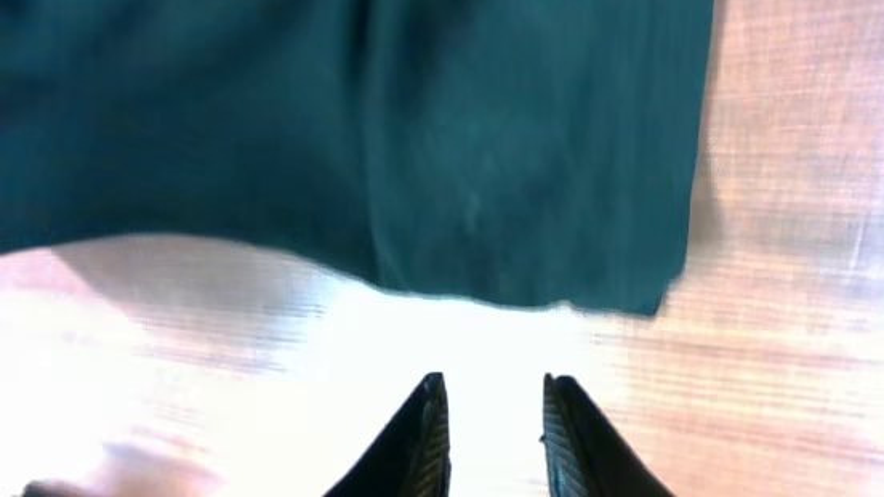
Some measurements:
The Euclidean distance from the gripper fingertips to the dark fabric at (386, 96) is 11 centimetres.
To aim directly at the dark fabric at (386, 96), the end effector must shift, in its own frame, up.
